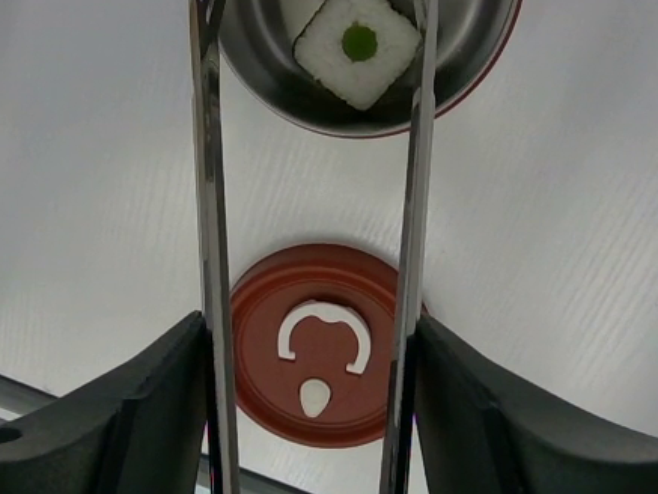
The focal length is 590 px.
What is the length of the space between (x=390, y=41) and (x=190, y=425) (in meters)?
0.171

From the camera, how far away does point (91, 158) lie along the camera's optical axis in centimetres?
29.6

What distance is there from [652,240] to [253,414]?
221 mm

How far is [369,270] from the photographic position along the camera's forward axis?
28.9 centimetres

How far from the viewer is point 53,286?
0.328 metres

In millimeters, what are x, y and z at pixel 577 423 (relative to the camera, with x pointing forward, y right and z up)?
(80, 34, -24)

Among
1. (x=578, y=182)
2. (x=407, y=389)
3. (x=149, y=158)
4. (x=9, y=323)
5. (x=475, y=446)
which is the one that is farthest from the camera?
(x=9, y=323)

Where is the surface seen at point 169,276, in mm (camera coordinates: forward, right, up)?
(316, -86, -16)

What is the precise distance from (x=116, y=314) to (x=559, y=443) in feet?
0.983

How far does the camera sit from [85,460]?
0.067 m

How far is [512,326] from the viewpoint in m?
0.303

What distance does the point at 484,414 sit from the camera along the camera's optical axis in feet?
0.280

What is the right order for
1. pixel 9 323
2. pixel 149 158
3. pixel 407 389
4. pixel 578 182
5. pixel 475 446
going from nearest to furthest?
pixel 475 446
pixel 407 389
pixel 578 182
pixel 149 158
pixel 9 323

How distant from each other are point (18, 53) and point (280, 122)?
0.434 feet

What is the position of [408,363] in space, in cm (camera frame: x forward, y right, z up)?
(13.9, 1.9, -2.7)

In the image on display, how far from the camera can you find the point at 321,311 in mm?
293

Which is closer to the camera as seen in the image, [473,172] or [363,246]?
[473,172]

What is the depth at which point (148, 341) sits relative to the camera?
0.334m

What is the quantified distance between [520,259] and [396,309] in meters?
0.066

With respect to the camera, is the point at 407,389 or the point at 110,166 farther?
the point at 110,166

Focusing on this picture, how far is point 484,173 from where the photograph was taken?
0.903 ft

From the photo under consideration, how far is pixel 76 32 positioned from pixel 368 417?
24.2 centimetres

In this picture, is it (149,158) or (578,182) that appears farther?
(149,158)
